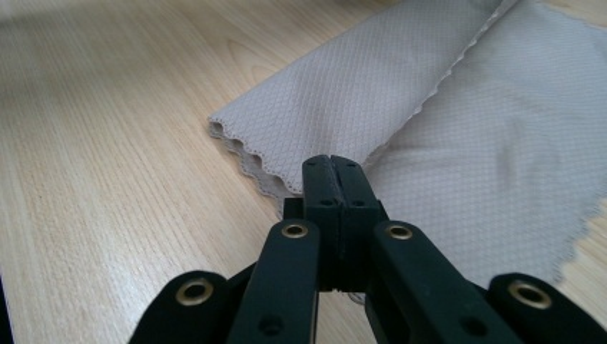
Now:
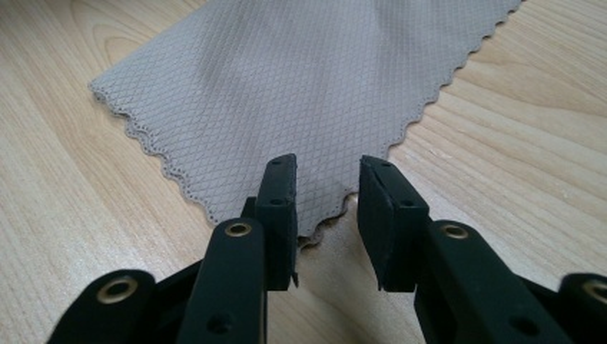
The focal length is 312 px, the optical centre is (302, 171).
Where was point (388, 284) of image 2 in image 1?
on the gripper
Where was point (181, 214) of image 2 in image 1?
hidden
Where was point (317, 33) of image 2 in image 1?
[465, 101]
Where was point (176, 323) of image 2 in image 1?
on the gripper
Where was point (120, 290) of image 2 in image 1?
on the gripper
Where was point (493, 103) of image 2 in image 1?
out of view
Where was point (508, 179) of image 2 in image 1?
out of view
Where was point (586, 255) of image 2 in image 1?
out of view
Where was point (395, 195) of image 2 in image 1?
on the gripper
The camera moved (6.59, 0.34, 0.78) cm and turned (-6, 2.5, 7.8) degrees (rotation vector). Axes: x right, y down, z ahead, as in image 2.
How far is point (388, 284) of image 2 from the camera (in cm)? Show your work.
Same point in image 1: it moves with the camera, so can't triangulate
Estimated depth ≈ 7.5 cm
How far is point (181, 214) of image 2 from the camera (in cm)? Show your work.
Same point in image 1: hidden, so can't triangulate
Estimated depth ≈ 11.4 cm
